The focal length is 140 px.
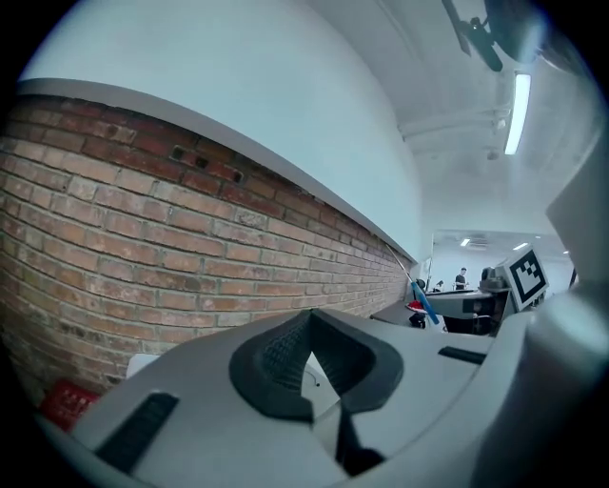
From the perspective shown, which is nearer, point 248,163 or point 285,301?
point 248,163

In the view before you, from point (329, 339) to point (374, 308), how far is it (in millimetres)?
1454

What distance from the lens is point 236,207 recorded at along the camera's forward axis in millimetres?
423

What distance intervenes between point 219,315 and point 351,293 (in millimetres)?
797

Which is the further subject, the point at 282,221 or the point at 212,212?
the point at 282,221

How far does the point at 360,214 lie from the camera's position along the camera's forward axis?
691 millimetres

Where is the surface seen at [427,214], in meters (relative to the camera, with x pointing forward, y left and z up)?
(2.469, -2.524, 0.576)

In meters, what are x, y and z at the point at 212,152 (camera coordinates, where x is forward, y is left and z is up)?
(0.351, 0.286, 0.272)

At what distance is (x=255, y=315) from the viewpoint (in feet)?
1.58

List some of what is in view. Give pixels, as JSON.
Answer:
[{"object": "scissors", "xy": [421, 299]}]

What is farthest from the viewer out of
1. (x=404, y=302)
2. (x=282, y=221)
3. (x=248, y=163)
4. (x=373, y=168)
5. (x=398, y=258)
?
(x=404, y=302)

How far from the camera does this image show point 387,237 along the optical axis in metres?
1.01

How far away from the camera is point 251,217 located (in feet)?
1.50

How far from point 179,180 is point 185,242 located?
175 mm

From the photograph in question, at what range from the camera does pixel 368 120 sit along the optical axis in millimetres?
728

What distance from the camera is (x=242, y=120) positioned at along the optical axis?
0.901 ft

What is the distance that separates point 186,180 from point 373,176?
34.12 inches

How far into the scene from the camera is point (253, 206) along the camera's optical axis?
1.509 ft
